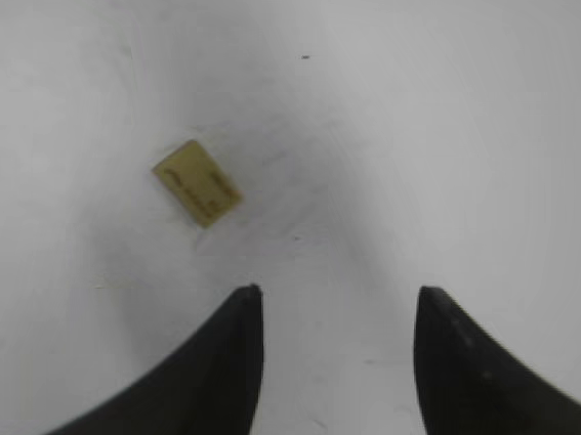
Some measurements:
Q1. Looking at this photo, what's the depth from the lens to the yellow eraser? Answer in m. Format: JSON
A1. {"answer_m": 0.214}

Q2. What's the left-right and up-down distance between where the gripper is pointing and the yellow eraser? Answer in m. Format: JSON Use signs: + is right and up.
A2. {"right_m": -0.062, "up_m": 0.005}

